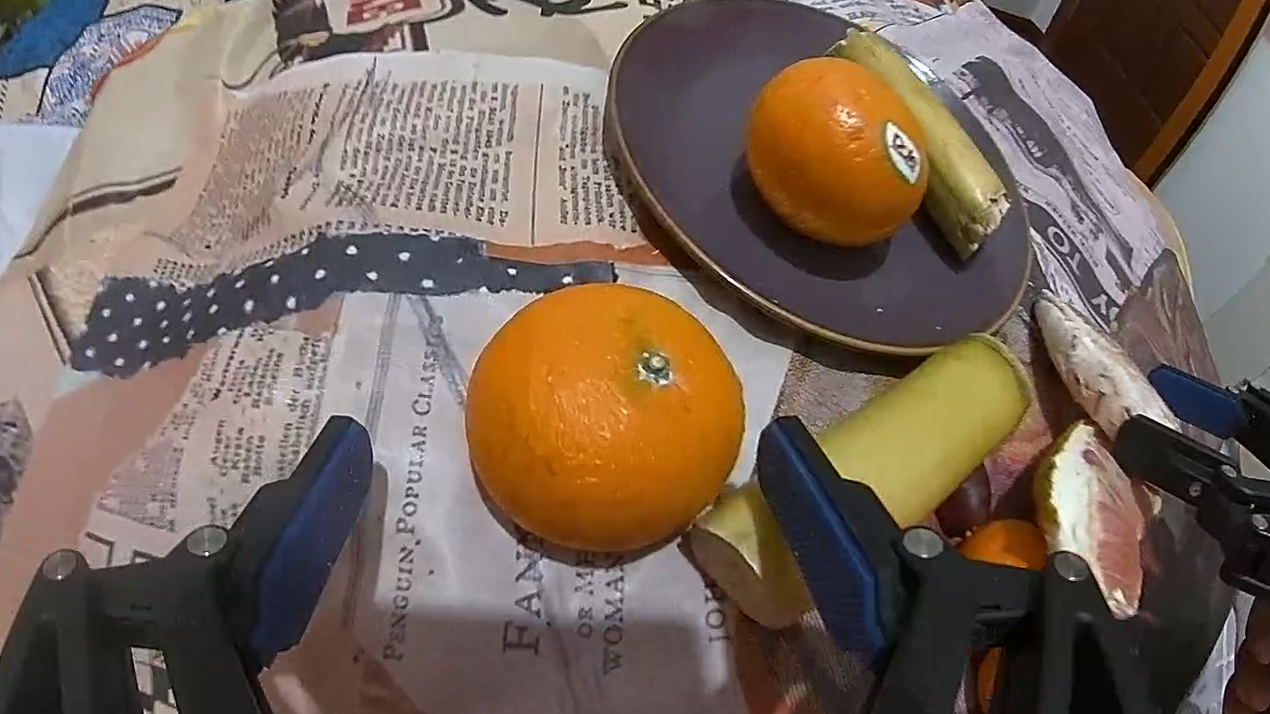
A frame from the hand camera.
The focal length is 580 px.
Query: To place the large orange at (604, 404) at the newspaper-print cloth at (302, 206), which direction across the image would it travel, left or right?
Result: left
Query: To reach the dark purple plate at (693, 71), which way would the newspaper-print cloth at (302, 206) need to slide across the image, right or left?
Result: right
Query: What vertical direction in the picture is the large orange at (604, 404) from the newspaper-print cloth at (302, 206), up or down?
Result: down
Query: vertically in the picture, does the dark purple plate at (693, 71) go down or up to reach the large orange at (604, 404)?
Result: down
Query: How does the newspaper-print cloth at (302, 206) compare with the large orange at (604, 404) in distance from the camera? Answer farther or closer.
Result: farther
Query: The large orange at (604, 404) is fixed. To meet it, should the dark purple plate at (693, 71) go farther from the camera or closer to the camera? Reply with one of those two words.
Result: closer
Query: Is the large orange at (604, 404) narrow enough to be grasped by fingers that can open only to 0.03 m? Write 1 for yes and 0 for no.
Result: 0
